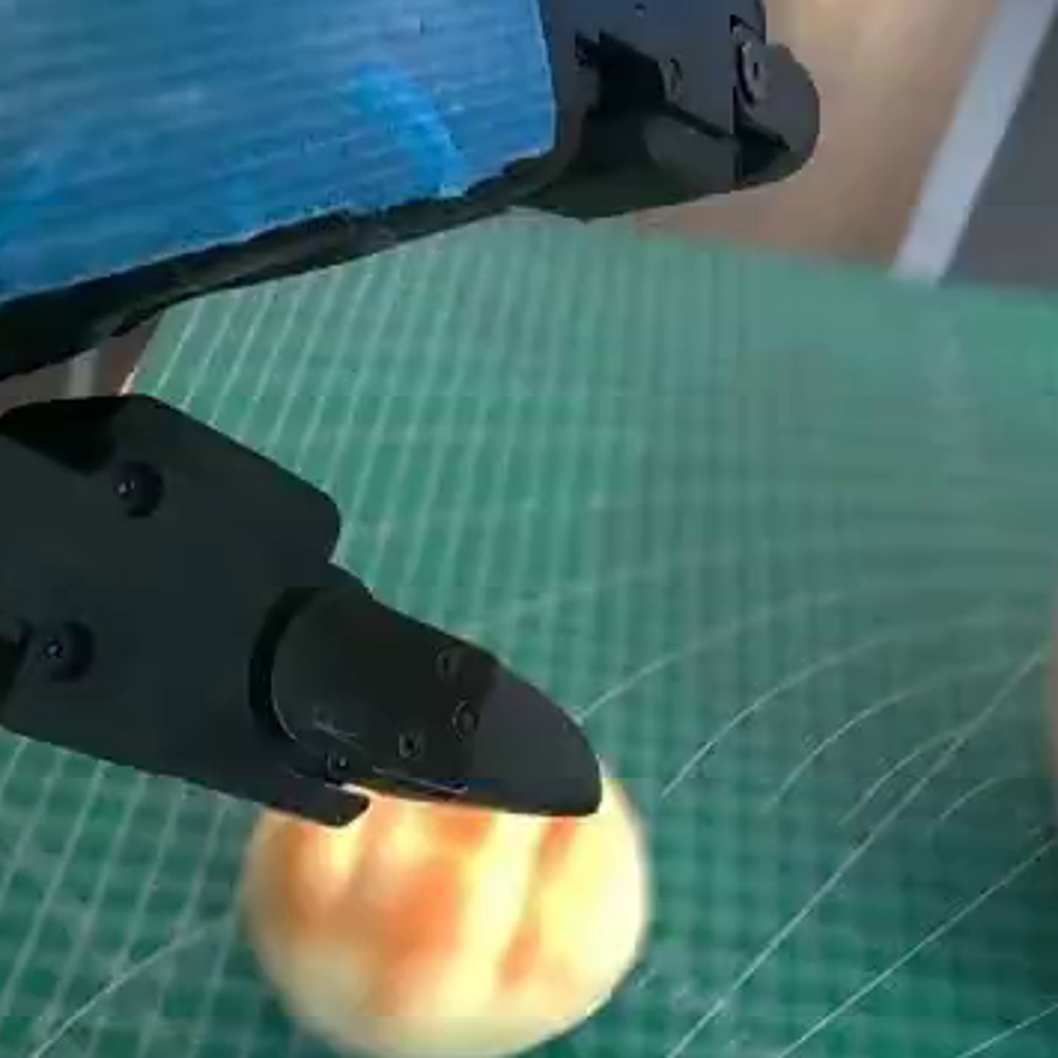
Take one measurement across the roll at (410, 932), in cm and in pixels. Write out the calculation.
Physical size ≈ 7.3 cm
Endpoints: (252, 945), (647, 915)
Size in the image = √((647 - 252)² + (945 - 915)²) = 396 px
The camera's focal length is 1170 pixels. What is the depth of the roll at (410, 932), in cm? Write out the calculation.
Distance = focal length · physical size / size in the image = 1170 · 7.3 / 396 = 21.6 cm
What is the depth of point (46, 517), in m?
0.08
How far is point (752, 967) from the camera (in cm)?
25.2
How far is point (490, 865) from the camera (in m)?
0.21
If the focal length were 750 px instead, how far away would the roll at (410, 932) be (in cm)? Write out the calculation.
Distance = focal length · physical size / size in the image = 750 · 7.3 / 396 = 13.8 cm
